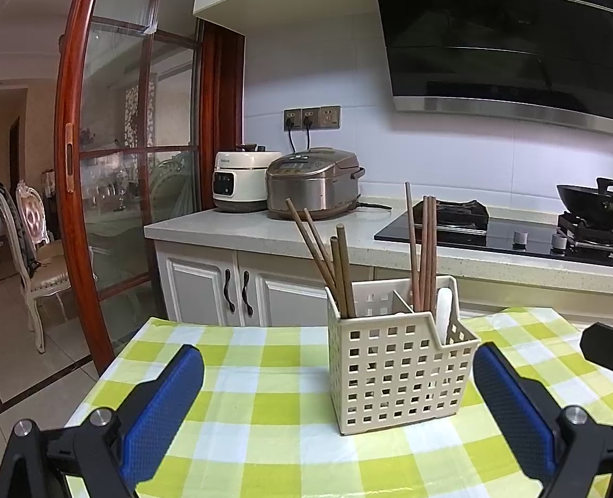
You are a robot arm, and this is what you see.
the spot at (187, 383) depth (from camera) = 10.2 cm
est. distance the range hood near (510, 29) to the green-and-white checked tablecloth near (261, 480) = 115.5 cm
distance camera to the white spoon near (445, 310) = 32.9 cm
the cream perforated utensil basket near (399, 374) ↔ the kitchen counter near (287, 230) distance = 62.6 cm
